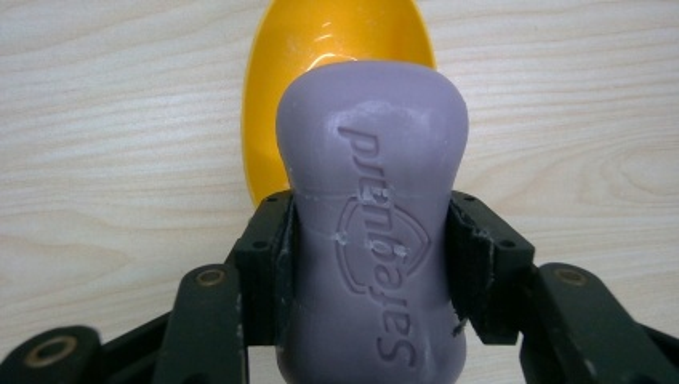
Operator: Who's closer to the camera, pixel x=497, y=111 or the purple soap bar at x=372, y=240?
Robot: The purple soap bar at x=372, y=240.
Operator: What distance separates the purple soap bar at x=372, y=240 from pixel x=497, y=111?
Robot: Approximately 15.6 centimeters.
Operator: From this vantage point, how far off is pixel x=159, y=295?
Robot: Approximately 17.8 centimeters.
